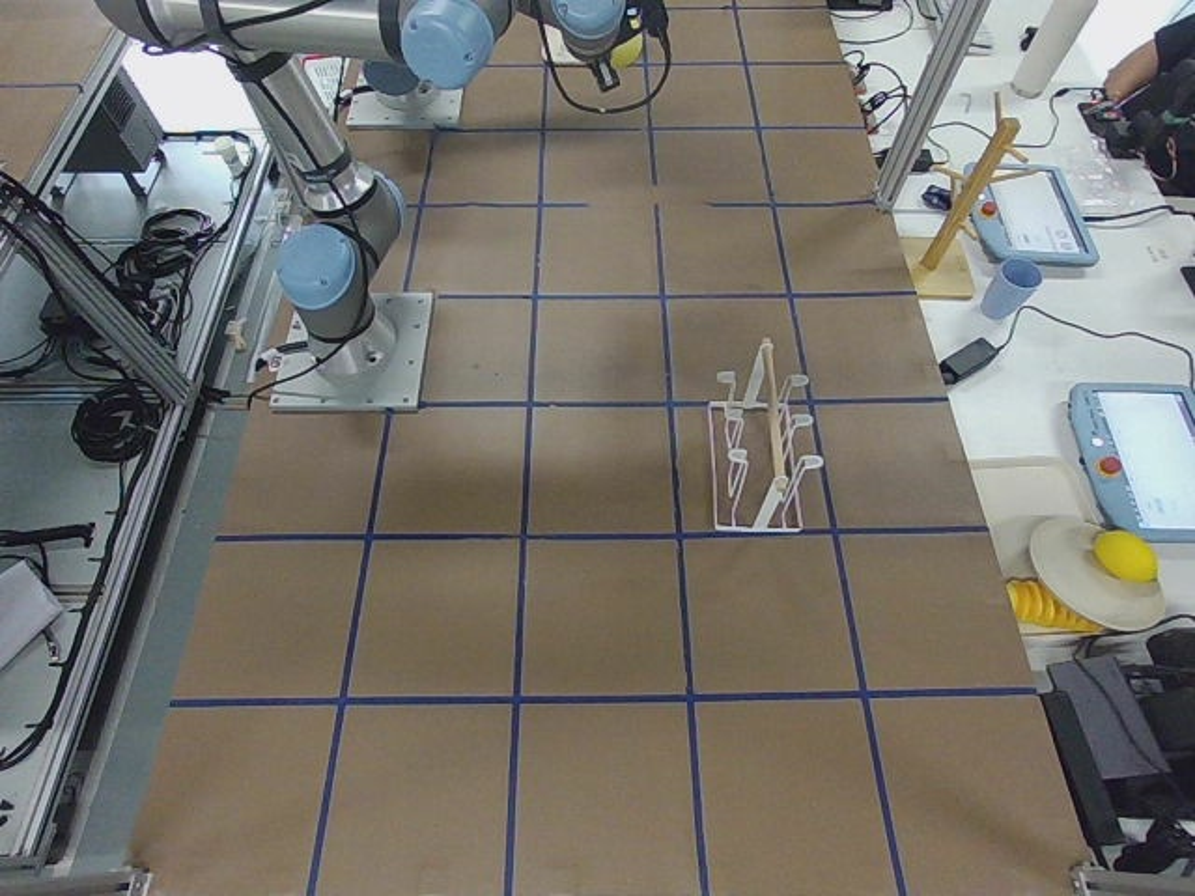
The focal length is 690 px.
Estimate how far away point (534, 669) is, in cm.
96.5
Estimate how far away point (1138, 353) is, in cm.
131.8
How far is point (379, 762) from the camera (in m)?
0.91
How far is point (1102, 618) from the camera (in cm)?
102.1
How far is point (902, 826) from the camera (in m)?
0.87
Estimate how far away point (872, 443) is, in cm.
114.0
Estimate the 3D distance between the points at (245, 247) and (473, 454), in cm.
164.2
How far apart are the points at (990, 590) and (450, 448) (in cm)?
85.6
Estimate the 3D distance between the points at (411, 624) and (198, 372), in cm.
145.1
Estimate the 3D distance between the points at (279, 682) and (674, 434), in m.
0.70
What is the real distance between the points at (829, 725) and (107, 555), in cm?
175.9
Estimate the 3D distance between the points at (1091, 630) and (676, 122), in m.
1.26
